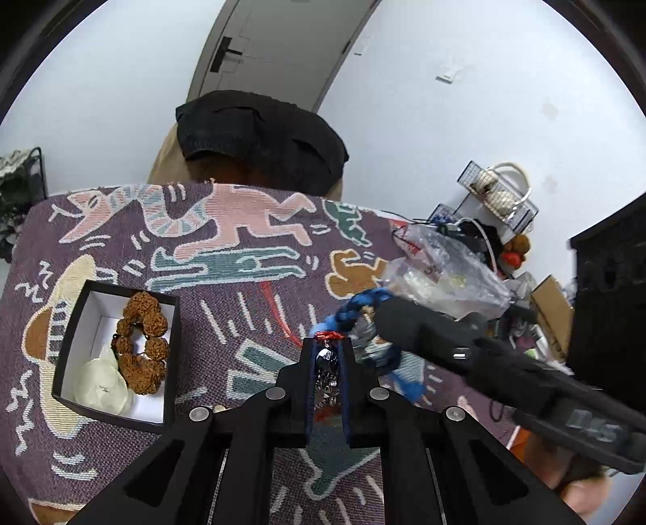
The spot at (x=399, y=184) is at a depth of 1052 mm.
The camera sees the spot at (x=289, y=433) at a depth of 67 mm.
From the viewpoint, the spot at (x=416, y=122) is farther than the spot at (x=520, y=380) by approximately 862 mm.
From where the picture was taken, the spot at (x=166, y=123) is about 1041 mm away.
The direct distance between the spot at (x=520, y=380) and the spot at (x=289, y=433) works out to 70 mm.
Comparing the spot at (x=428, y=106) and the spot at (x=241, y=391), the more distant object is the spot at (x=428, y=106).
